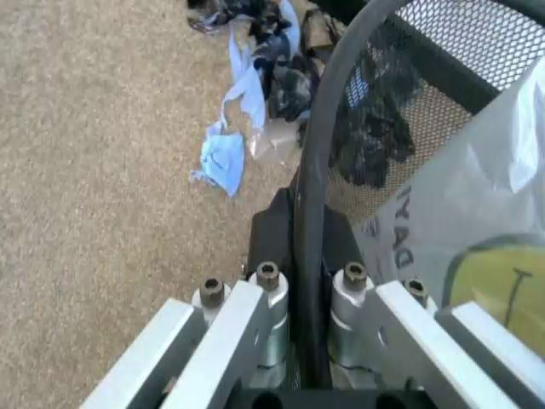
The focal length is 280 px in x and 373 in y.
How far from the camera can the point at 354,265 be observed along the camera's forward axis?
0.307 feet

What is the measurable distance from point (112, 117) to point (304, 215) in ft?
0.932

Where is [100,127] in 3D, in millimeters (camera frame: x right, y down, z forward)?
(-186, -66, 298)

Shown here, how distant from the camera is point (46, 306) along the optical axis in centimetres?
26.9

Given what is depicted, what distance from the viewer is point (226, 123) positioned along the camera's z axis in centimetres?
34.1

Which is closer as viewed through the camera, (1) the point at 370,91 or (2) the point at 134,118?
(2) the point at 134,118

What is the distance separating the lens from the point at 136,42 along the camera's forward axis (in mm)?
318

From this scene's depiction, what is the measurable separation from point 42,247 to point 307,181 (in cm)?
29.6

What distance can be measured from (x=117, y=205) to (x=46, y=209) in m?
0.065

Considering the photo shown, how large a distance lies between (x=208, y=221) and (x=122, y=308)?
0.113 meters

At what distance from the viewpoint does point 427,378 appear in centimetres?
6.3

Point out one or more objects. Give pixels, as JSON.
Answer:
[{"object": "black wire-mesh trash bin", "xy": [443, 102]}]

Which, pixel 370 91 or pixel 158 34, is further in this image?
pixel 370 91

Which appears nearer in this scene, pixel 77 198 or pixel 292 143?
pixel 77 198

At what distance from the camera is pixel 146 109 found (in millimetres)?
315

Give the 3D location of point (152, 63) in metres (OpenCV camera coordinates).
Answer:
(-0.139, -0.127, 0.322)

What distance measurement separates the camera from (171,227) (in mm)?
313

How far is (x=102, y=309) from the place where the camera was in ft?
0.932
